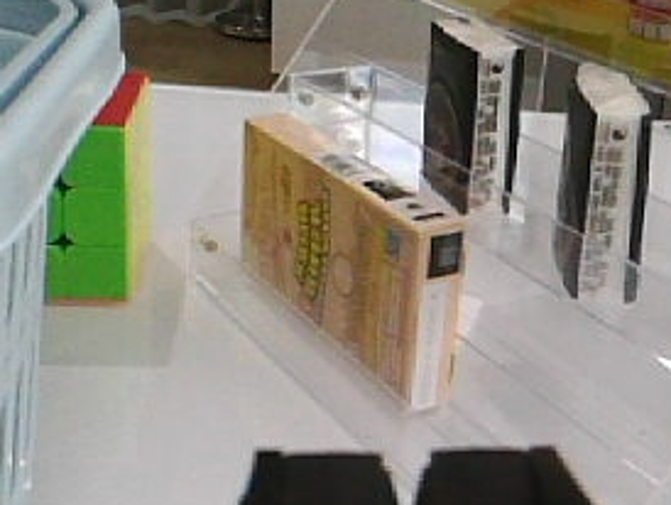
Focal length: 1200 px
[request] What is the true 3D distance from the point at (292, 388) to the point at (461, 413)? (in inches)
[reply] 2.9 in
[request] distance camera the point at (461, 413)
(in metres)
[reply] 0.506 m
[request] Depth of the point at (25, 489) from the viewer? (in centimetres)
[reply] 40.3 cm
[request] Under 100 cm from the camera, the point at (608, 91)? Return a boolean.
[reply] true
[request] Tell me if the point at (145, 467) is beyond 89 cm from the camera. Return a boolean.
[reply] false
